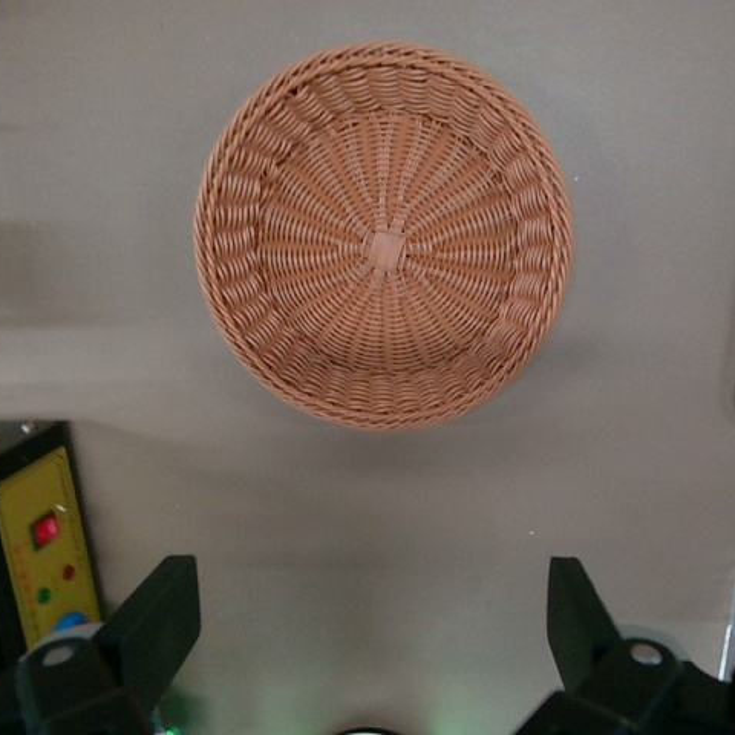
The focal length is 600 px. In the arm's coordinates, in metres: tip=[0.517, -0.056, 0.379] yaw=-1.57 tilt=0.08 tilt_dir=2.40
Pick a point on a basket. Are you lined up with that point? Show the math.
Basket: at (383, 233)
Going straight down, the gripper lands at: (429, 341)
Error right in the image ≈ -0.038 m
Error up in the image ≈ 0.092 m
Image right, in the arm's axes = (cos(yaw), sin(yaw)) = (cos(-1.57), sin(-1.57)) = (0.001, -1.000)
Image up, in the arm's axes = (-sin(yaw), cos(yaw)) = (1.000, 0.001)
Move = error right * image right + error up * image up = -0.038 * (0.001, -1.000) + 0.092 * (1.000, 0.001) = (0.092, 0.038) m
Goal = tip + move = (0.517, -0.056) + (0.092, 0.038) = (0.609, -0.018) m
Length of the move = sqrt(0.092^2 + 0.038^2) = 0.100 m
Lined up (within 0.02 m)? 0.100 >= 0.02, so no
